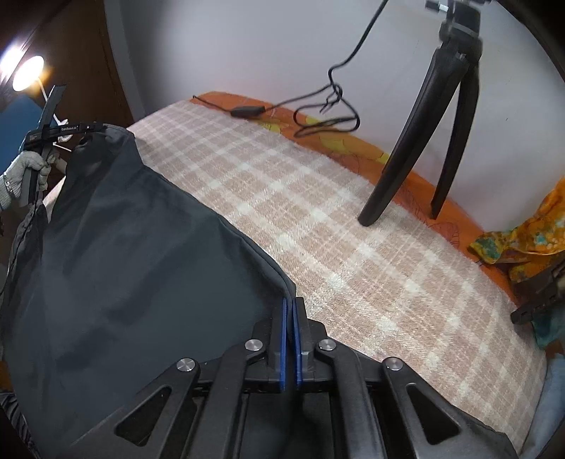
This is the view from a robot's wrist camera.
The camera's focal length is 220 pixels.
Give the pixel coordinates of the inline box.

[247, 112]

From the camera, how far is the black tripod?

It's roughly 4.4 inches from the lens.

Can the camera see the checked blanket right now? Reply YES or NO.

YES

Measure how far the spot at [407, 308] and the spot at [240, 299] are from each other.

I'd say 4.7 inches.

